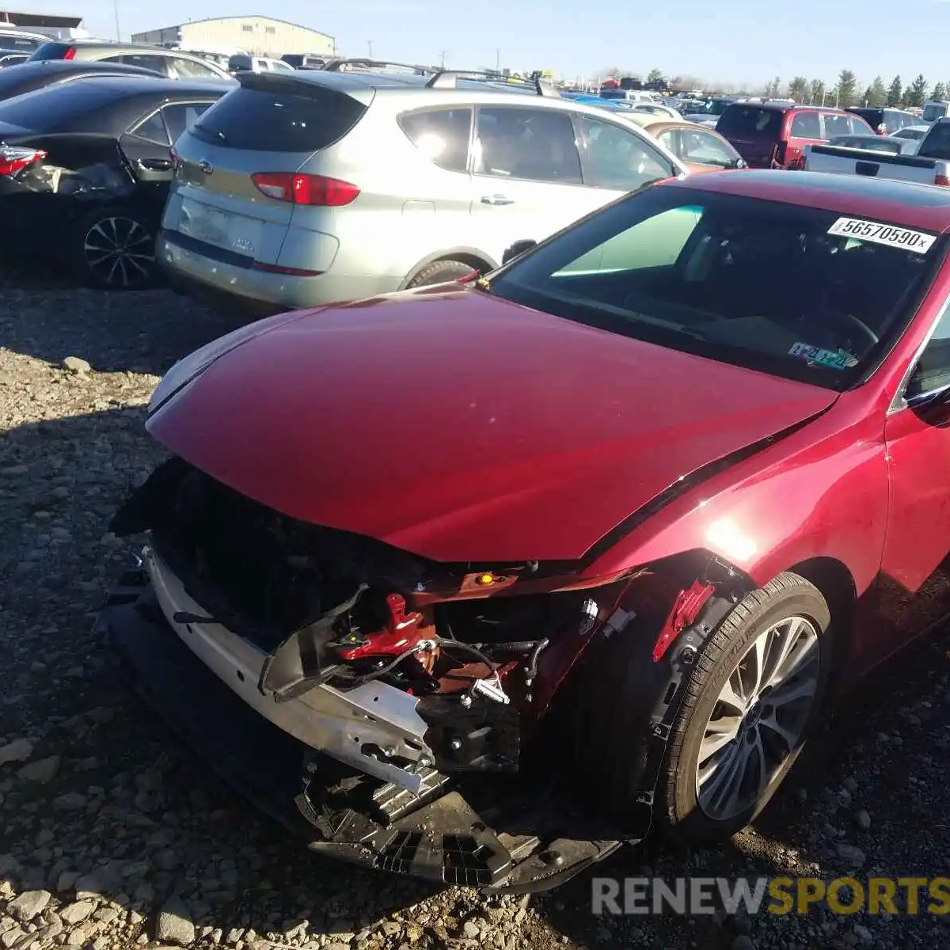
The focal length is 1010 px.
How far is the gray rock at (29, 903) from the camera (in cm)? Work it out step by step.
Edges: (12, 916), (48, 891)
True size ≈ 10.3 cm
Apparent size = √((48 - 12)² + (916 - 891)²) = 44 px
Distance = focal length × true size / apparent size = 1010 × 10.3 / 44 = 236.4 cm
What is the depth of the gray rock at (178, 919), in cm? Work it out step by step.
Edges: (176, 898), (176, 945)
True size ≈ 11.0 cm
Apparent size = 945 - 898 = 47 px
Distance = focal length × true size / apparent size = 1010 × 11.0 / 47 = 236.4 cm
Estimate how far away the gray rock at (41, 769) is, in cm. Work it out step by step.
Edges: (17, 774), (59, 761)
True size ≈ 12.3 cm
Apparent size = √((59 - 17)² + (774 - 761)²) = 44 px
Distance = focal length × true size / apparent size = 1010 × 12.3 / 44 = 282.3 cm
